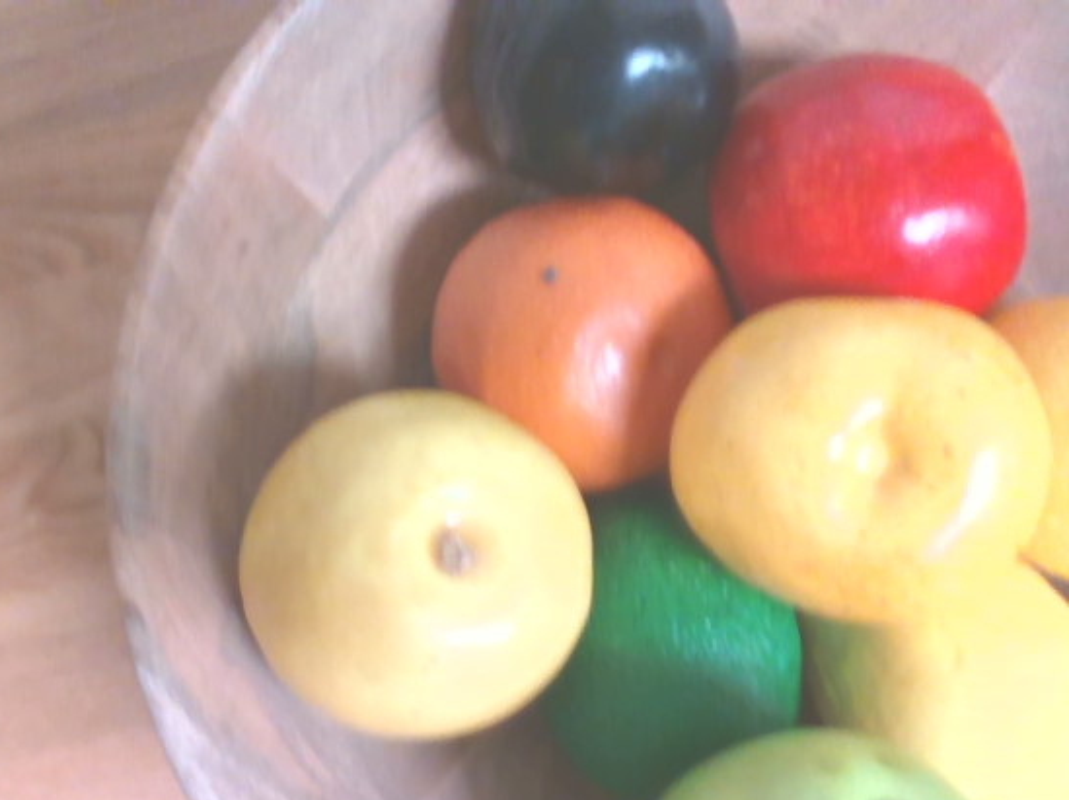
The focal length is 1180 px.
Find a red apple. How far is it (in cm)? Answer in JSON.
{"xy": [871, 185], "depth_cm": 25.3}
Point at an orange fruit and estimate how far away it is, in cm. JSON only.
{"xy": [585, 341], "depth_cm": 26.4}
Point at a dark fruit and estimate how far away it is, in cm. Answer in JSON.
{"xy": [604, 82], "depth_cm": 25.9}
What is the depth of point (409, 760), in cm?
29.2
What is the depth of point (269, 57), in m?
0.258
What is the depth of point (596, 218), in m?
0.274
